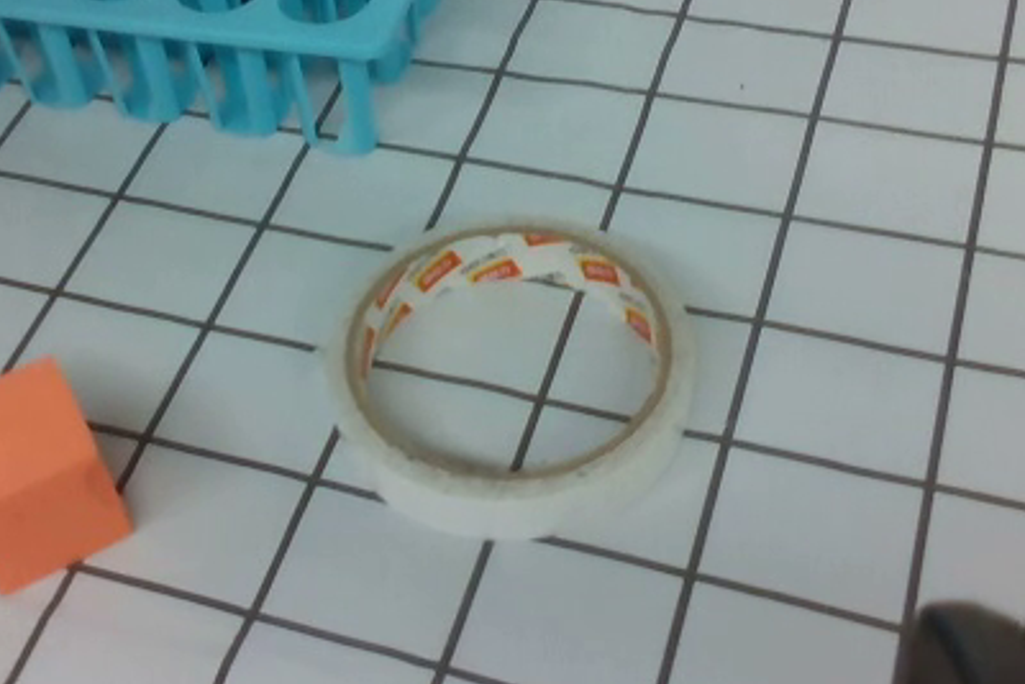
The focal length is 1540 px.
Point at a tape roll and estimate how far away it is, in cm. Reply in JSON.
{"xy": [454, 495], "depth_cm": 37.0}
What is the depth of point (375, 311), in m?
0.41
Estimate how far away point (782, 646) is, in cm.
35.6
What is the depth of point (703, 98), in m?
0.48
